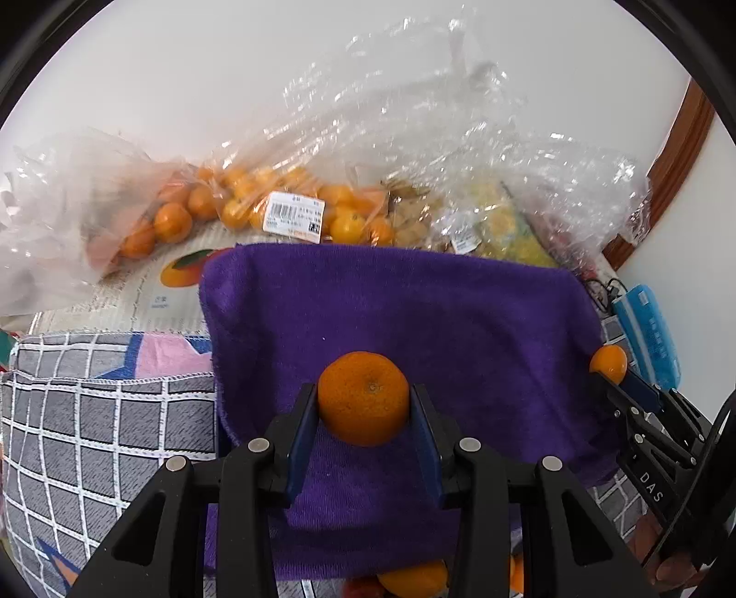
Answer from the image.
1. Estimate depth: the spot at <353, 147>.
About 21.9 centimetres
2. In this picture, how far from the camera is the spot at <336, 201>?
About 22.8 centimetres
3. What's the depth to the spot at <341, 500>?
About 14.1 centimetres
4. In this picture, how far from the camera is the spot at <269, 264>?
About 18.9 centimetres
